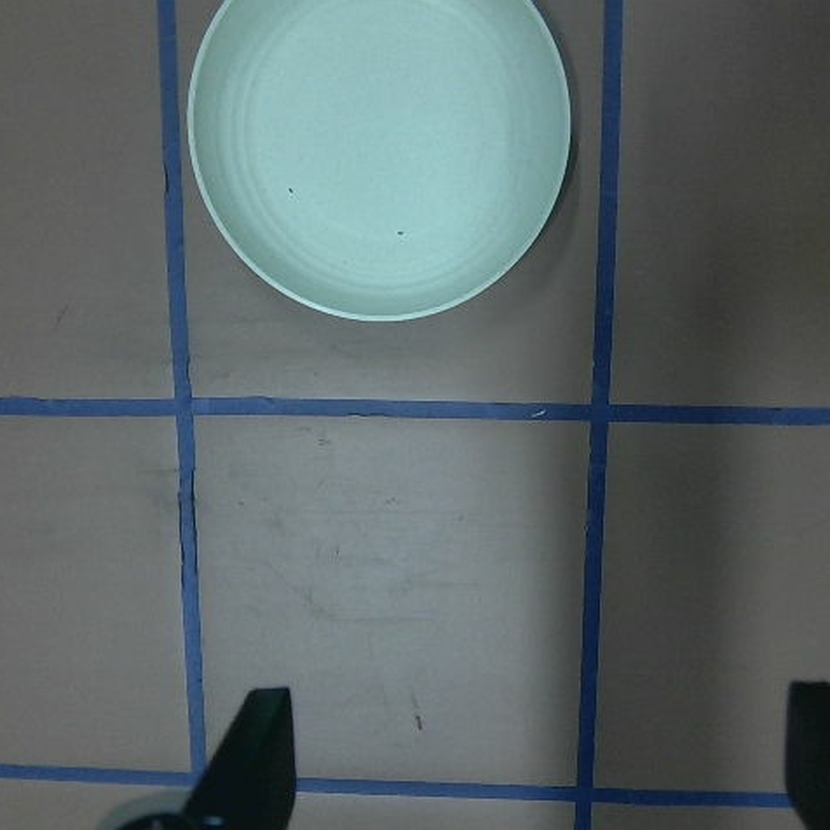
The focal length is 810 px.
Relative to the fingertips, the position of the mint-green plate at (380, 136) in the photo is higher.
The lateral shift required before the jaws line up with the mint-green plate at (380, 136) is 6.2 cm to the left.
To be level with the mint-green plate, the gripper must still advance 29.9 cm.
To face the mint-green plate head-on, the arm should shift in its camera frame up.
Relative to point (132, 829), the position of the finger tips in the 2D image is higher.
